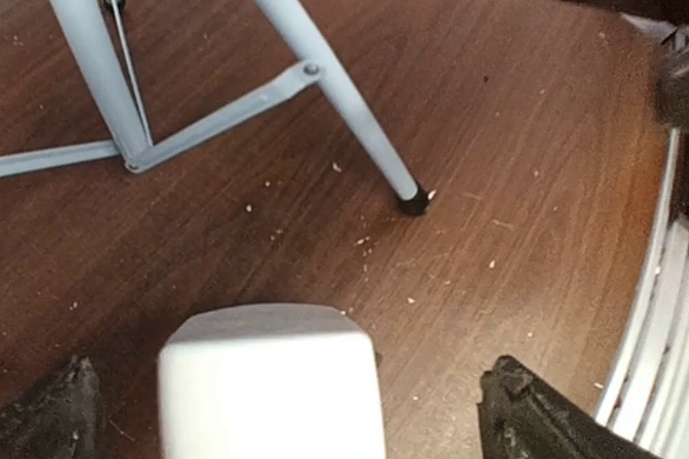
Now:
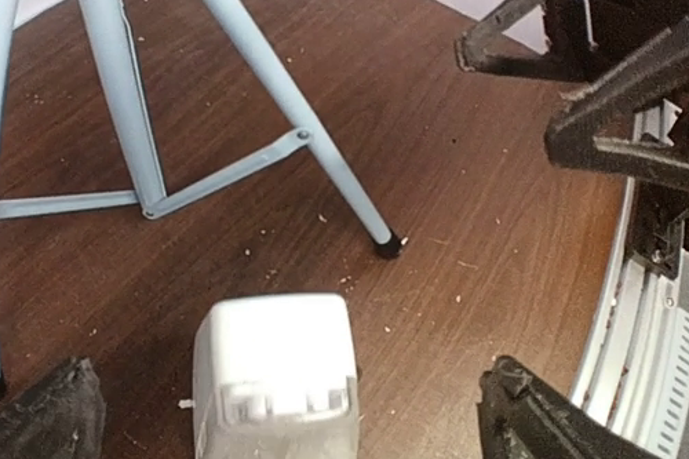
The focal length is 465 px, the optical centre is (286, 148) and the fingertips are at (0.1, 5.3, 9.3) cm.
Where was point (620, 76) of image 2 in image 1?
out of view
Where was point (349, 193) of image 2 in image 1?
[367, 139]
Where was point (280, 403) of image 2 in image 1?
out of view
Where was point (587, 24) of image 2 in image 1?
out of view
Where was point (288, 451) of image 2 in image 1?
out of view
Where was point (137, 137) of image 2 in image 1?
[109, 81]
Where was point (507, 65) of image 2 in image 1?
out of view
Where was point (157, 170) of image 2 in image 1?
[141, 116]
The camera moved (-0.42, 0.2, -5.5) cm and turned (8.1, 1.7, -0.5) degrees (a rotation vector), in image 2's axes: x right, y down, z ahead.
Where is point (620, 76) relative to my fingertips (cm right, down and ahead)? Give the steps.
Match in image 1: out of view, so can't triangulate
Depth by eye ≈ 11.2 cm
Right of the camera ≈ 9.9 cm
Down from the camera ≈ -2.1 cm
From the fingertips = (right, down, depth) - fingertips = (9.9, -2.1, 11.2) - (0.1, 5.3, 9.3) = (9.8, -7.4, 1.9) cm
If I closed now, would that point be between the fingertips? no
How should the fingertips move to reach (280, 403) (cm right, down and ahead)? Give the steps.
Match in image 1: out of view, so can't triangulate
Depth by eye ≈ 10.6 cm
Right of the camera ≈ -0.1 cm
Down from the camera ≈ 6.5 cm
From the fingertips = (right, down, depth) - fingertips = (-0.1, 6.5, 10.6) - (0.1, 5.3, 9.3) = (-0.2, 1.2, 1.3) cm
If I closed now, would that point be between the fingertips? maybe
